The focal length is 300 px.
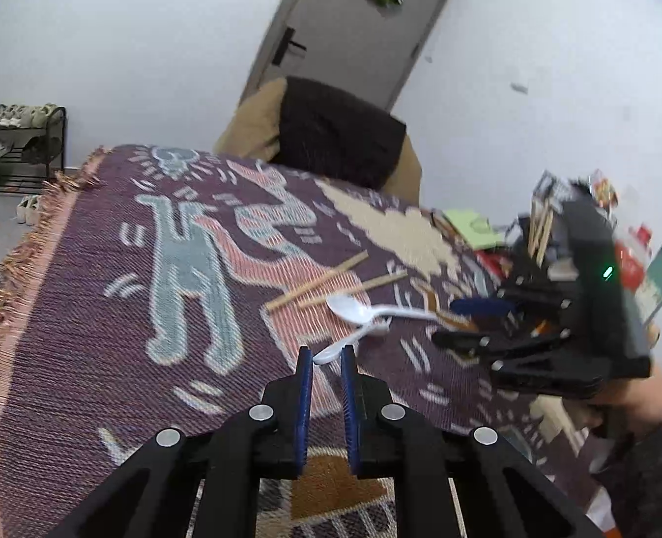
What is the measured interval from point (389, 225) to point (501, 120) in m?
0.981

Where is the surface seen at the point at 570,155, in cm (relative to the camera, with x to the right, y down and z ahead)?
(84.2, -40.8, 75.8)

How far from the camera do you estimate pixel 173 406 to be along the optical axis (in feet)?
0.502

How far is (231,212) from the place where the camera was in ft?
1.124

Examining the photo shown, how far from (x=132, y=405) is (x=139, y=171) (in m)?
0.321

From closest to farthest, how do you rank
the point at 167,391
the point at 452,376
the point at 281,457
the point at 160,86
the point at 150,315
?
the point at 281,457 → the point at 167,391 → the point at 150,315 → the point at 452,376 → the point at 160,86

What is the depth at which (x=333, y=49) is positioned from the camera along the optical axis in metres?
1.363

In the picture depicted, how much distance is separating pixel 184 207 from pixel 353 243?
220 mm

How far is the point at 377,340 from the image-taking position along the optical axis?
0.914 feet

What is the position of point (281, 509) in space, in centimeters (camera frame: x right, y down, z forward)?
(-2.7, 13.6, 13.0)

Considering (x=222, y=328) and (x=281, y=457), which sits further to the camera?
(x=222, y=328)

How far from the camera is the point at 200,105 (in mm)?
1351

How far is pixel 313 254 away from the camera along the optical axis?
34.5 centimetres

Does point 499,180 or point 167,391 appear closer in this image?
point 167,391

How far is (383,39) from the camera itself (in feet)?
4.522

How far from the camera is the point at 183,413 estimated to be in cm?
15.3

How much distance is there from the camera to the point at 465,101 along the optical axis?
3.926 feet

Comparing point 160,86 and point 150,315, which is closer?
point 150,315

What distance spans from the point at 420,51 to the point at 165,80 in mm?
1491

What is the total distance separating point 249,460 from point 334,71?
182.6cm

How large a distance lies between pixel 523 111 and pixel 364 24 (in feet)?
3.308

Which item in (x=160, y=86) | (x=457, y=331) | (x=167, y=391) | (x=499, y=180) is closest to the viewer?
(x=167, y=391)

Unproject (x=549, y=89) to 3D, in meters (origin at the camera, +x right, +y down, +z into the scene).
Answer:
(0.861, -0.712, 0.793)
